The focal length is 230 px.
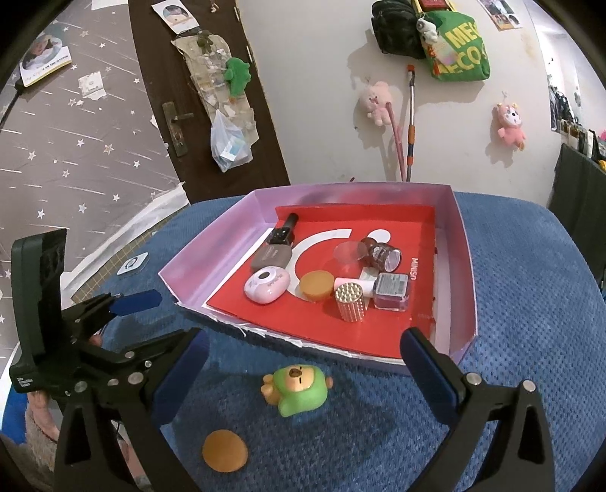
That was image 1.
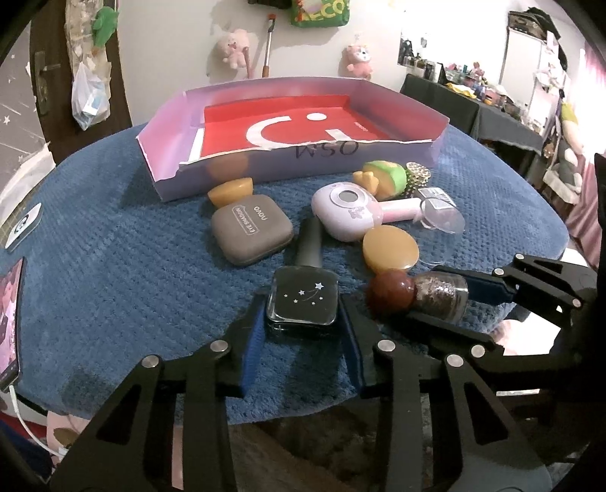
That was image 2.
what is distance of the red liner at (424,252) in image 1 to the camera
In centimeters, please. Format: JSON {"value_cm": 25.6}
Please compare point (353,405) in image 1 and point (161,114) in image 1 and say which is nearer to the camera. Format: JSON {"value": "point (353,405) in image 1"}
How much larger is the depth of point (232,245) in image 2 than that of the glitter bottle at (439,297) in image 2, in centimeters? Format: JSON {"value_cm": 3.3}
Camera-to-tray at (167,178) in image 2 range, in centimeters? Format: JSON {"value_cm": 16.5}
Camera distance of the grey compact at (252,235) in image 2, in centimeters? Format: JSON {"value_cm": 14.2}
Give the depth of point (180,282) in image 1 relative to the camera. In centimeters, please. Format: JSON {"value_cm": 27.4}
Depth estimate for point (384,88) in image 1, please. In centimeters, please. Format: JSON {"value_cm": 88.4}
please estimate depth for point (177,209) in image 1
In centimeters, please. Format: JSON {"value_cm": 78.6}
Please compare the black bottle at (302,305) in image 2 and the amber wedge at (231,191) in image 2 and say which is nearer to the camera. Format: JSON {"value": "black bottle"}
